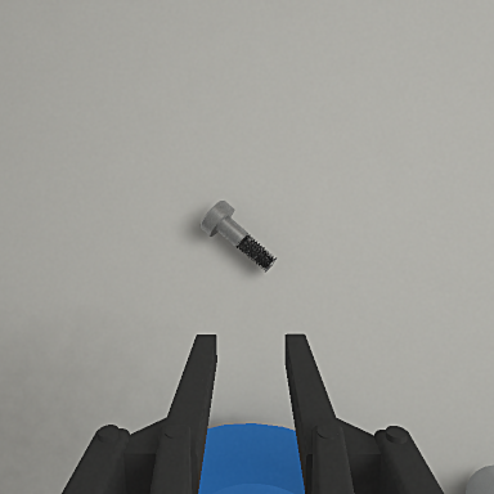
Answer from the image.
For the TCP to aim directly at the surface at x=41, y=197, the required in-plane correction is fourteen centimetres to the left and three centimetres up.
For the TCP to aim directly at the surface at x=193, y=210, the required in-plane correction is four centimetres to the left and two centimetres up.
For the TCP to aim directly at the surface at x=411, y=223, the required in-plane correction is ten centimetres to the right and two centimetres up.
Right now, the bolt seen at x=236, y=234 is thirteen centimetres from the gripper tips.
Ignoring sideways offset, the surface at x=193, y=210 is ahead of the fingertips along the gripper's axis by fifteen centimetres.
